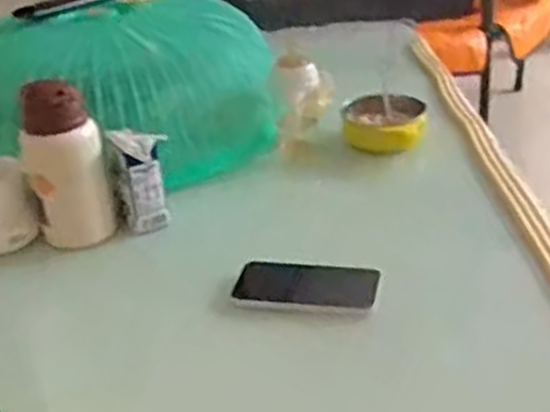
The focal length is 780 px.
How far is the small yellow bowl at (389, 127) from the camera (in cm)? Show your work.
Opposite edges: (342, 123), (426, 123)
Physical span ≈ 11.5 cm
Span in the image = 426 − 342 = 84 px
Depth = focal length × physical span ÷ span in the image = 780 × 11.5 ÷ 84 = 106.8 cm
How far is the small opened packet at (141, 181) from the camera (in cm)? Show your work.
Opposite edges: (128, 128), (144, 234)
Physical span ≈ 11.9 cm
Span in the image = √((144 − 128)² + (234 − 128)²) = 107 px
Depth = focal length × physical span ÷ span in the image = 780 × 11.9 ÷ 107 = 86.7 cm
